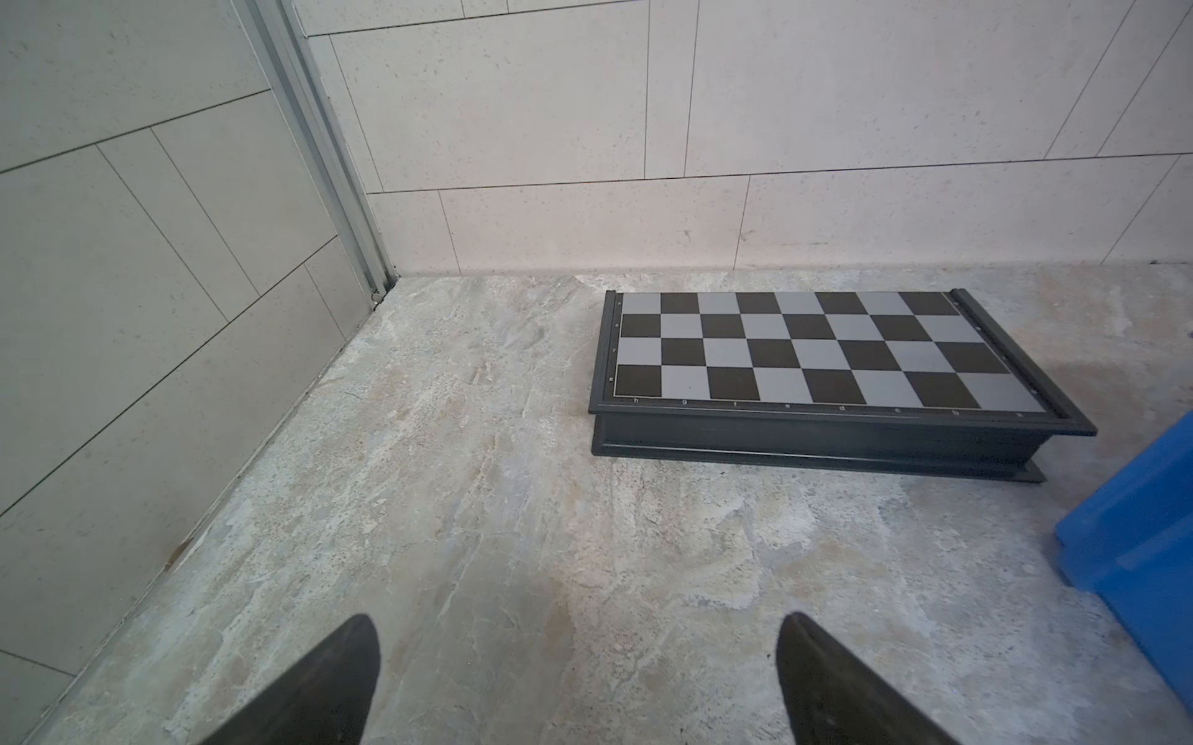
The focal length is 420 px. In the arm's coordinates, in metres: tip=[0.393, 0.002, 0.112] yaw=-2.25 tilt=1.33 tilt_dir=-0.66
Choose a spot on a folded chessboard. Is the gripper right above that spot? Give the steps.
Folded chessboard: pixel (806, 349)
Where the gripper would land: (607, 736)
Error right in the picture ≈ 0.133 m
Error up in the picture ≈ 0.169 m
Picture right, in the arm's axes = (cos(yaw), sin(yaw)) = (cos(-2.25), sin(-2.25)) = (-0.628, -0.778)
Picture up, in the arm's axes = (-sin(yaw), cos(yaw)) = (0.778, -0.628)
Move = error right × picture right + error up × picture up = 0.133 × (-0.628, -0.778) + 0.169 × (0.778, -0.628) = (0.048, -0.210) m
Target = tip + move = (0.393, 0.002) + (0.048, -0.210) = (0.441, -0.208) m
Length of the move = √(0.048² + (-0.210)²) = 0.215 m
Lined up (within 0.02 m)? 0.215 ≥ 0.02, so no
